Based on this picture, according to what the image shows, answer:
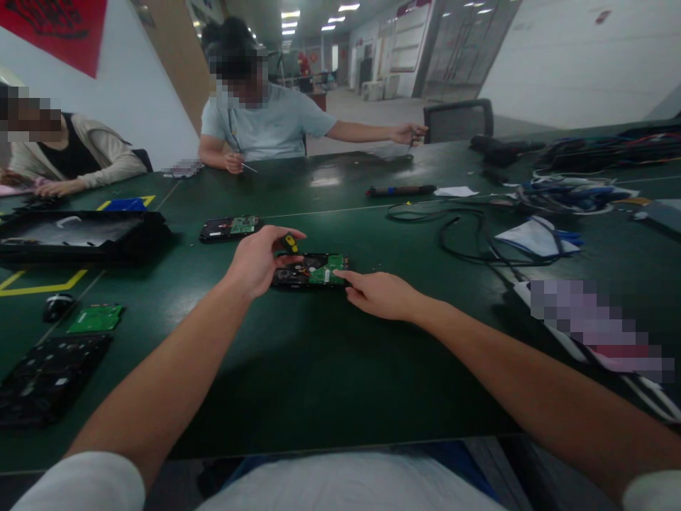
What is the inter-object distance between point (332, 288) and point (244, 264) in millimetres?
190

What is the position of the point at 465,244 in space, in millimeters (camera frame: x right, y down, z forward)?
(257, -30, 521)

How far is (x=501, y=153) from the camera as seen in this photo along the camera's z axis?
93.9 centimetres

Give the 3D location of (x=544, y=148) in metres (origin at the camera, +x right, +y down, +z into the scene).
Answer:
(0.724, -0.511, 0.957)

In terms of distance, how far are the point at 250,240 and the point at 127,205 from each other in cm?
64.6

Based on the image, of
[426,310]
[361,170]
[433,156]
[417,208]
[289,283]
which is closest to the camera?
[426,310]

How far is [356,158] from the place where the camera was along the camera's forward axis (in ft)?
3.404

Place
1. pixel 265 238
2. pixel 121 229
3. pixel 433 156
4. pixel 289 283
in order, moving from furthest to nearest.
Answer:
pixel 433 156, pixel 121 229, pixel 289 283, pixel 265 238

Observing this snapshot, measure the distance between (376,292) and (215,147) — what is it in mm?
1174

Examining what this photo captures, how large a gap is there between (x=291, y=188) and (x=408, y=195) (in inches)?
15.59

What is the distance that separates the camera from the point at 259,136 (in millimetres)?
1016

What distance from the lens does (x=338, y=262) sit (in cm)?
43.9

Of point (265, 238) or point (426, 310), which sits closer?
point (265, 238)

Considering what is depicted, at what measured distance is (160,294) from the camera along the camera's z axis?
39.8cm

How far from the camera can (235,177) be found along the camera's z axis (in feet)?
2.897

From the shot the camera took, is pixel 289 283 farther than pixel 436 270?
No

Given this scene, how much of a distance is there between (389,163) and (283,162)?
52.2 cm

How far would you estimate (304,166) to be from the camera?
1027 mm

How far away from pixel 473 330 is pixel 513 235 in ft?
1.179

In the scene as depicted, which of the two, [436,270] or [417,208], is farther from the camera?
[417,208]

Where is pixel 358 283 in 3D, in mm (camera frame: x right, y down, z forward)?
(26, 56, 352)

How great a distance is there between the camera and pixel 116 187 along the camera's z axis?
0.870 meters

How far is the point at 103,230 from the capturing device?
45.0 centimetres
